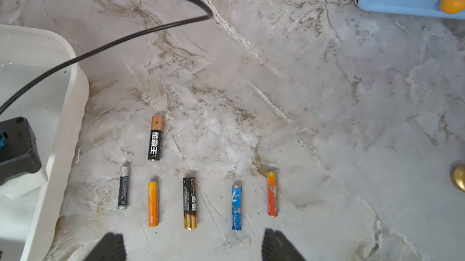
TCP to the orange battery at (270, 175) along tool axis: 16.0 cm
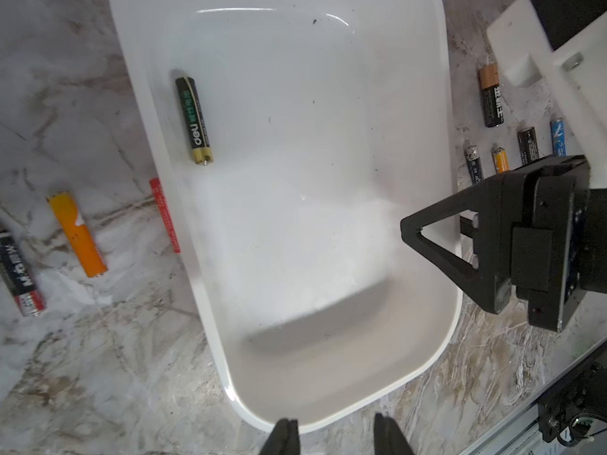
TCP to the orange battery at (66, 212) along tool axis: 9.2 cm
